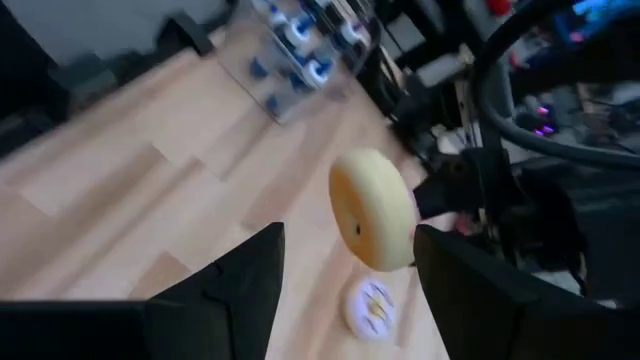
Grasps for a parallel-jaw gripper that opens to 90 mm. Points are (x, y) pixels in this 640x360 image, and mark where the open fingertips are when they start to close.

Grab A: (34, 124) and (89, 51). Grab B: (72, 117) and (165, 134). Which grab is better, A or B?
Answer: A

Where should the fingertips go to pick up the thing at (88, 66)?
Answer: [[63, 134], [79, 50]]

